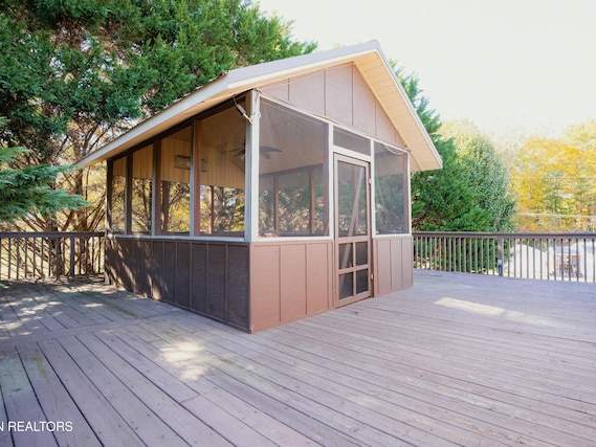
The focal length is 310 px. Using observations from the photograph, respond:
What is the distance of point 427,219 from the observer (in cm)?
987

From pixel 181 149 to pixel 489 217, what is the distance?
9.85 meters

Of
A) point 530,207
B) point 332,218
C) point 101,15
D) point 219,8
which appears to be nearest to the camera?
point 332,218

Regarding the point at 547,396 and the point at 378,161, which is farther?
the point at 378,161

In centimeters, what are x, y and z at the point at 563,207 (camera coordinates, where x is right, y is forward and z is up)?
(1568, 1771, 93)

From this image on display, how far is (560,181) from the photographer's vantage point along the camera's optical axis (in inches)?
686

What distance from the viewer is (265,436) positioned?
61.4 inches

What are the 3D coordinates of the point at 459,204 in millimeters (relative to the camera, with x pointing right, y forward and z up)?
(5039, 9502, 586)

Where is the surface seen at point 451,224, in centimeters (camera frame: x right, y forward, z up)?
(479, 947, -3)

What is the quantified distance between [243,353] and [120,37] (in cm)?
745

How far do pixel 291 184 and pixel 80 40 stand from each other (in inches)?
219

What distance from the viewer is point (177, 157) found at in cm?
474

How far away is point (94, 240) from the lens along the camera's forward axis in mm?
7584

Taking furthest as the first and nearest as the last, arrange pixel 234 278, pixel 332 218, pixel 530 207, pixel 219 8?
pixel 530 207, pixel 219 8, pixel 332 218, pixel 234 278

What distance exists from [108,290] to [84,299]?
788mm

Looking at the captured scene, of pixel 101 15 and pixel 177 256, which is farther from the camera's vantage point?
pixel 101 15

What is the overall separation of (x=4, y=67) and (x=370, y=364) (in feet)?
22.9

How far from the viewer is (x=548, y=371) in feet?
7.24

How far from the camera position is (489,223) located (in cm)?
1052

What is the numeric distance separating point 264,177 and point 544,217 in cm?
1972

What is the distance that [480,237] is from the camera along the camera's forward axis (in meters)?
6.97

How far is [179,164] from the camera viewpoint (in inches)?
185

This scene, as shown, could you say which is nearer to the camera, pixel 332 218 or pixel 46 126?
pixel 332 218
